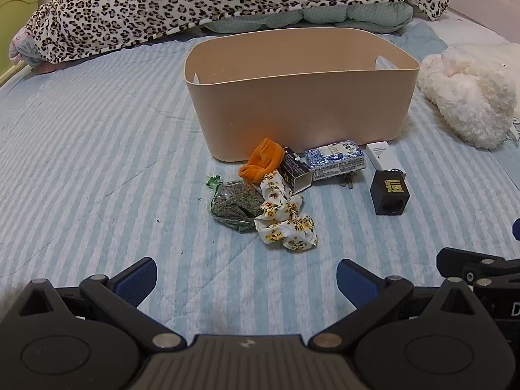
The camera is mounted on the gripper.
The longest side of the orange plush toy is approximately 51 mm.
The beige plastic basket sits 261 mm from the camera.
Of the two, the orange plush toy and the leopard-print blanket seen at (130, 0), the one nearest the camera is the orange plush toy.
